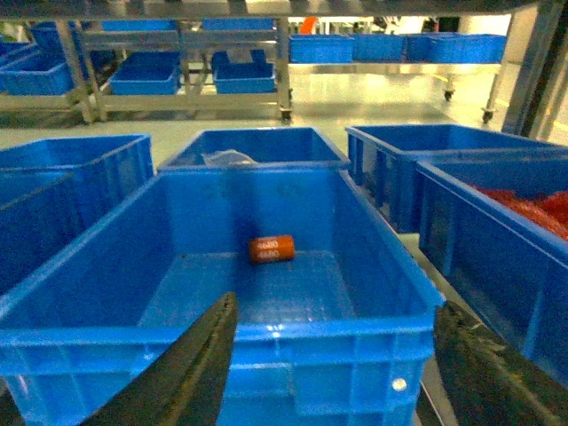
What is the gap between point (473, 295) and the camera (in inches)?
20.81

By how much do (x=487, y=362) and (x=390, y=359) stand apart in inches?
7.16

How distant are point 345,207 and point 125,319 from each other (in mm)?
351

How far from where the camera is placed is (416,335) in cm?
24.5

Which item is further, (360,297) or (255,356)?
(360,297)

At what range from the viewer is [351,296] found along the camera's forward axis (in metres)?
0.530

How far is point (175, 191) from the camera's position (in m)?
0.632

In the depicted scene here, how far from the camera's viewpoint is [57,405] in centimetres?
25.8

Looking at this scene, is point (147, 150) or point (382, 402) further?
point (147, 150)

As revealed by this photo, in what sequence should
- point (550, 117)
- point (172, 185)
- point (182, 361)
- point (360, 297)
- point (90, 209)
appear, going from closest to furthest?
point (182, 361)
point (360, 297)
point (172, 185)
point (90, 209)
point (550, 117)

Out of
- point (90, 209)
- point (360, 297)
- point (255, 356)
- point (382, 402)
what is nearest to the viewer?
point (255, 356)

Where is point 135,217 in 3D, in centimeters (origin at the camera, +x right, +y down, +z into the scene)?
(-21.5, -0.4, 49.3)

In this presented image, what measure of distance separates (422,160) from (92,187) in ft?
2.136

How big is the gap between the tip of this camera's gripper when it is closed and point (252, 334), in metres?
0.145

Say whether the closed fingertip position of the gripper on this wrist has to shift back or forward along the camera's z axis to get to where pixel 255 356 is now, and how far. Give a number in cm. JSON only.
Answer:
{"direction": "forward", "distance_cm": 13.5}

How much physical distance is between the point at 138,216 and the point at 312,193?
29.7 centimetres

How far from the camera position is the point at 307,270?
622 mm

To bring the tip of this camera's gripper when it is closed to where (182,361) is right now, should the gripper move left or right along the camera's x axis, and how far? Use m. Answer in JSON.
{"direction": "left", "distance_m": 0.031}

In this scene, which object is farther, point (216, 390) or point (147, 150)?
point (147, 150)

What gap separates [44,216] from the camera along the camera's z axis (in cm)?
56.6

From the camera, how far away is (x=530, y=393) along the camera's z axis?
67 millimetres

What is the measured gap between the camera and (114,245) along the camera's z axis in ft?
1.398

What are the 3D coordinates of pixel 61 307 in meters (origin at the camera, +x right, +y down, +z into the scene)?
(-0.207, 0.078, 0.320)

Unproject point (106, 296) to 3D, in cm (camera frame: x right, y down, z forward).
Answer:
(-20.8, 8.6, 40.0)

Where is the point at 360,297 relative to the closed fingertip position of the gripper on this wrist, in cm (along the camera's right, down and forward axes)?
(8.4, 7.9, 37.0)

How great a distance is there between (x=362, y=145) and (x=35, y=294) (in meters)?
0.833

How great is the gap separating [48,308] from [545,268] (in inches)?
18.90
